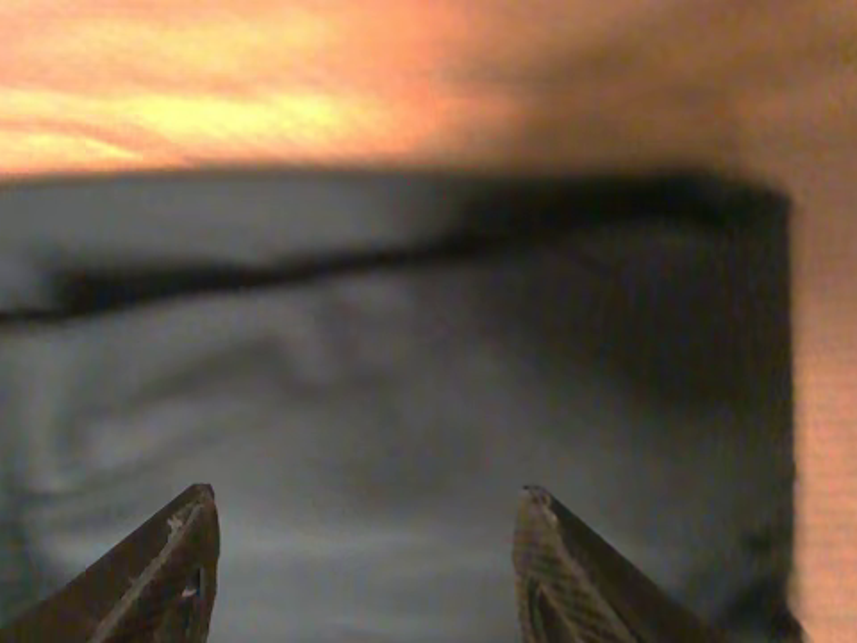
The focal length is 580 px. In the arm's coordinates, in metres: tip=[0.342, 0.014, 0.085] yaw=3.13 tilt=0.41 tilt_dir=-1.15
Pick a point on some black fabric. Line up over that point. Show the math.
Black fabric: at (368, 347)
Going straight down, the gripper lands at: (419, 410)
Gap right in the picture ≈ -0.017 m
Gap up in the picture ≈ 0.020 m
Picture right, in the arm's axes = (cos(yaw), sin(yaw)) = (cos(3.13), sin(3.13)) = (-1.000, 0.012)
Picture up, in the arm's axes = (-sin(yaw), cos(yaw)) = (-0.012, -1.000)
Move = gap right × picture right + gap up × picture up = -0.017 × (-1.000, 0.012) + 0.020 × (-0.012, -1.000) = (0.017, -0.020) m
Target = tip + move = (0.342, 0.014) + (0.017, -0.020) = (0.359, -0.006) m
Distance to move = √(0.017² + (-0.020)²) = 0.026 m
Lined up already (within 0.02 m)? 0.026 ≥ 0.02, so no
